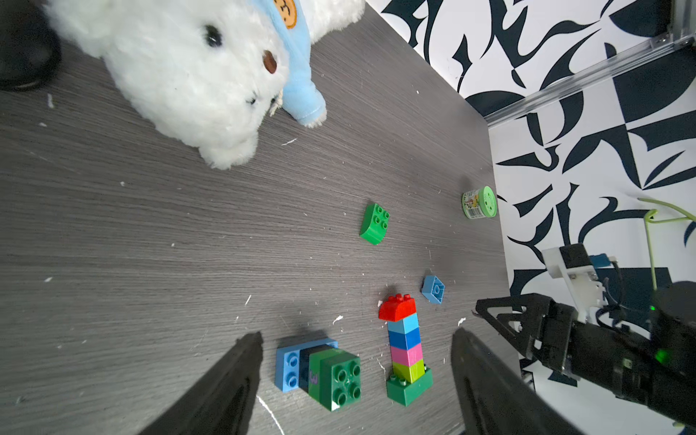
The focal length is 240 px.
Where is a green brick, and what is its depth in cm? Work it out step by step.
Pixel: (375, 221)
Endpoints: (370, 242), (379, 206)
Span in pixels = sqrt((379 - 370)^2 + (242 - 206)^2) = 37 px
Physical span: about 5.1 cm
Distance from the camera = focal length * physical span / span in pixels = 240 * 5.1 / 37 = 33.1 cm
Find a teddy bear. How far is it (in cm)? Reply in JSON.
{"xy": [206, 62], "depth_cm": 16.3}
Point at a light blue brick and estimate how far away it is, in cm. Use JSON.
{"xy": [433, 287], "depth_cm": 40.8}
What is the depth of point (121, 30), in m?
0.144
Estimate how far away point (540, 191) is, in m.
0.721
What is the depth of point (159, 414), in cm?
18.4
